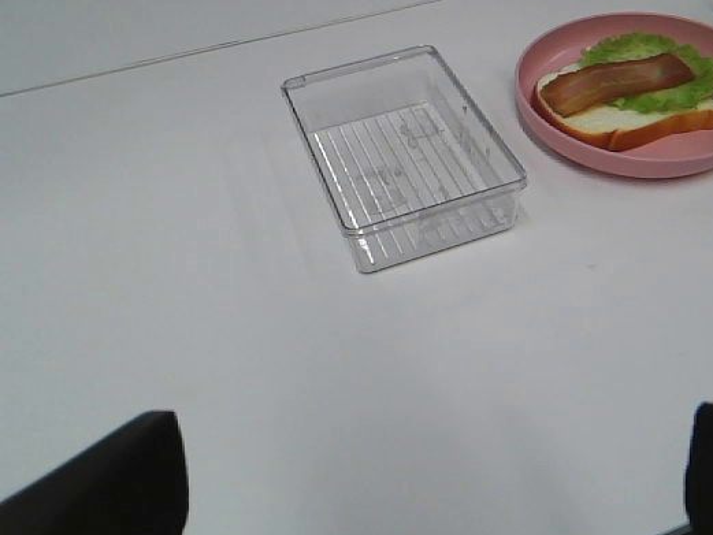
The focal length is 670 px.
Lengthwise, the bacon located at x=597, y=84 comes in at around 125 mm.
